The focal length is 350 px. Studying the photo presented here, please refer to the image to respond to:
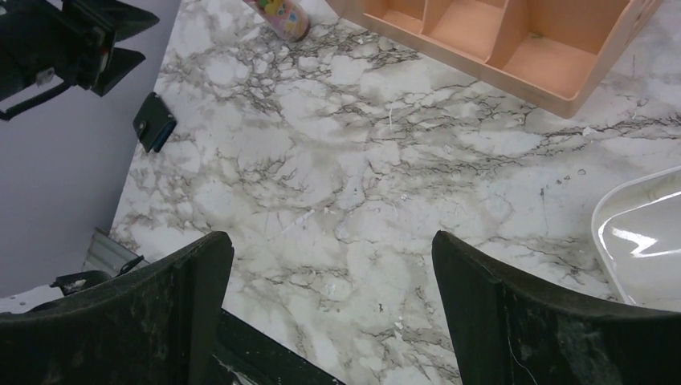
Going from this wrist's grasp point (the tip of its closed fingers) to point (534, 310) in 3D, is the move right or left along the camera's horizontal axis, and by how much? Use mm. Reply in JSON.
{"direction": "right", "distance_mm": 44}

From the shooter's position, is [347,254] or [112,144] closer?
[347,254]

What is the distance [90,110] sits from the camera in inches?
25.46

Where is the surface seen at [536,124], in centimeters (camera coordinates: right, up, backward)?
(18.3, 6.6, -32.6)

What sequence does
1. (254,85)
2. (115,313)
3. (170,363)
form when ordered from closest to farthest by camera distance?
(115,313)
(170,363)
(254,85)

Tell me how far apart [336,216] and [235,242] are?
0.172 meters

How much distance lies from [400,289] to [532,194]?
15.8cm

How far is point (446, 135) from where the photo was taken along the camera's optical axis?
36.9 centimetres

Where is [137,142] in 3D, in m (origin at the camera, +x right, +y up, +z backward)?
(-0.406, 0.104, -0.687)

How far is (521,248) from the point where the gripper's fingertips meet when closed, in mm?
238

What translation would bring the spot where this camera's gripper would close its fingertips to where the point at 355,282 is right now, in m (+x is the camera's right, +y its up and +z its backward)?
(0.020, -0.080, -0.244)

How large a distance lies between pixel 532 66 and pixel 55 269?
0.850m

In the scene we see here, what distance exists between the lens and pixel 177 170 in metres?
0.600

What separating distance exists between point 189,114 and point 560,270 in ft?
1.945

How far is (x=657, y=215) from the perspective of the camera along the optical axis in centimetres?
26.9

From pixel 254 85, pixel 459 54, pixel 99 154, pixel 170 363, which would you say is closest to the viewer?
pixel 170 363

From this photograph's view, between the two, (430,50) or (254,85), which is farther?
(254,85)

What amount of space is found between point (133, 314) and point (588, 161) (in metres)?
0.347

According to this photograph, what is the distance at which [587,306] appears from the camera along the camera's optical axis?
0.223 feet

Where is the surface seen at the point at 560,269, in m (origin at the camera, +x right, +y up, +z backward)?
(0.187, -0.065, -0.297)

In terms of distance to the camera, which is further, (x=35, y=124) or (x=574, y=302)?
(x=35, y=124)

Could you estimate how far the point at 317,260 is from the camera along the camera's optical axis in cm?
42.3

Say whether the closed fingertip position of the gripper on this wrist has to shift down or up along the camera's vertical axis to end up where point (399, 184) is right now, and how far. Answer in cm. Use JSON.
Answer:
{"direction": "up", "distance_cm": 3.1}

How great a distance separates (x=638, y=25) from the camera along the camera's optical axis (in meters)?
0.280

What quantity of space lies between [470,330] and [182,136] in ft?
2.016

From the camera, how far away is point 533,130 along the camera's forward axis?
12.86 inches

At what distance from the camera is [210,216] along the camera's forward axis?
0.536 metres
